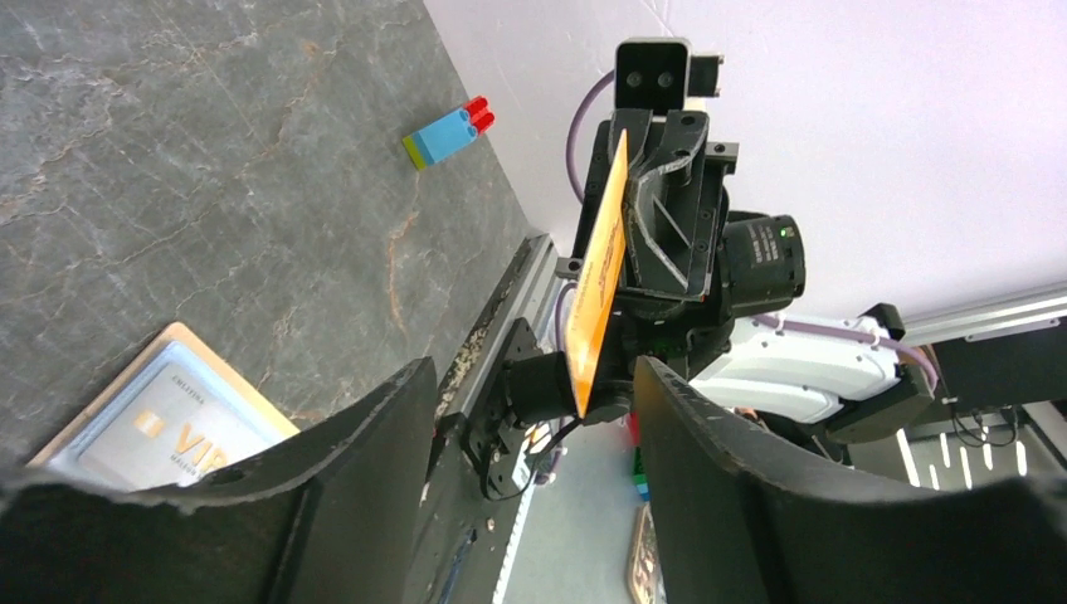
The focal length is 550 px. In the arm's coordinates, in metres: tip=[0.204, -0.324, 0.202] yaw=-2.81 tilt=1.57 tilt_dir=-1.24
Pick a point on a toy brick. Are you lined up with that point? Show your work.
Toy brick: at (447, 132)
Spot straight below the gripper: (126, 494)
Gap right in the picture ≈ 0.100 m
Gap up in the picture ≈ 0.357 m
Picture right, in the arm's axes = (cos(yaw), sin(yaw)) = (cos(-2.81), sin(-2.81)) = (-0.946, -0.326)
Picture up, in the arm's axes = (-sin(yaw), cos(yaw)) = (0.326, -0.946)
Move = gap right × picture right + gap up × picture up = 0.100 × (-0.946, -0.326) + 0.357 × (0.326, -0.946) = (0.022, -0.370) m
New position = tip + move = (0.204, -0.324) + (0.022, -0.370) = (0.226, -0.694) m
Distance to move = √(0.022² + (-0.370)²) = 0.371 m
Lined up (within 0.02 m)? 0.371 ≥ 0.02, so no
